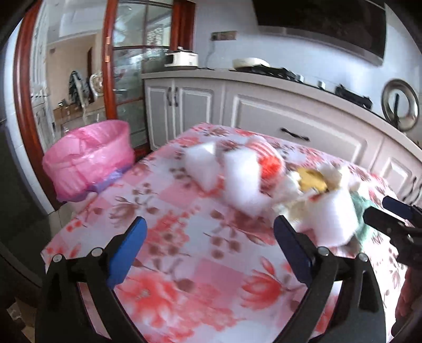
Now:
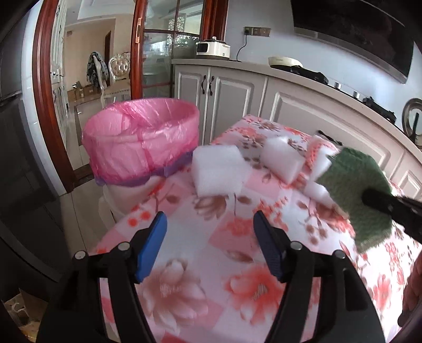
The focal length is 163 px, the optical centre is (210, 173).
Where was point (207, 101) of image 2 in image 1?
[174, 112]
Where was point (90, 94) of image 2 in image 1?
[75, 111]
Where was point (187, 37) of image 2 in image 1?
[159, 50]
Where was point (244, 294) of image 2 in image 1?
[128, 294]
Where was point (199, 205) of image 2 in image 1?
[114, 215]
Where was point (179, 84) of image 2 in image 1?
[149, 98]
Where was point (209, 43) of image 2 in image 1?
[175, 54]
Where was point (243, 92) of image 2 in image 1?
[204, 99]
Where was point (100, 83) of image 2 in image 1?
[81, 101]
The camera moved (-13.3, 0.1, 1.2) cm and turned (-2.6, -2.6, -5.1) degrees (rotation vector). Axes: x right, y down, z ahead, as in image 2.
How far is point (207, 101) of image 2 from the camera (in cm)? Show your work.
Match in image 1: (174, 112)
Lens distortion: too large to triangulate
Estimated depth ≈ 98.1 cm
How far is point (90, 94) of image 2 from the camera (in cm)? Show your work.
Match in image 1: (75, 111)
Lens distortion: too large to triangulate
Estimated depth ≈ 350.6 cm
